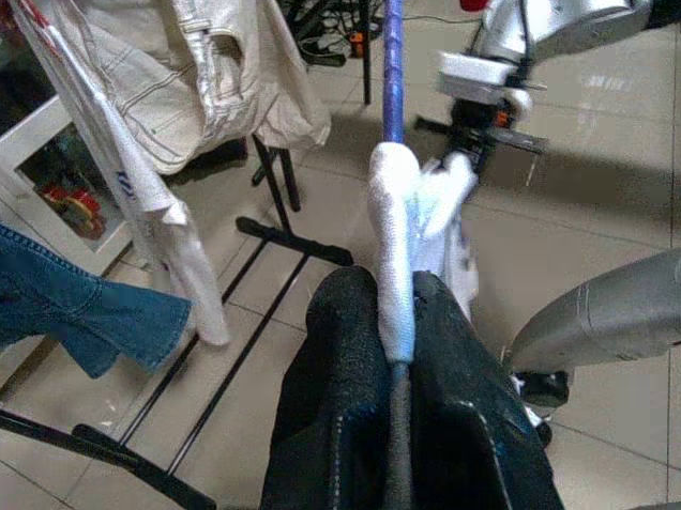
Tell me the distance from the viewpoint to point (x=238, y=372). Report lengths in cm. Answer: 103.1 centimeters
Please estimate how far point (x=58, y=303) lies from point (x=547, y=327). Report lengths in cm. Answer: 59.7 centimeters
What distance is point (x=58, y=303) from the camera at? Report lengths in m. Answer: 0.497 meters
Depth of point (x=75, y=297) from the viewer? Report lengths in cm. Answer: 49.3 centimeters
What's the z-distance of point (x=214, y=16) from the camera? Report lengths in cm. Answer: 66.3 centimeters
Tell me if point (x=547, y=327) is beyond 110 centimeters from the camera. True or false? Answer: False
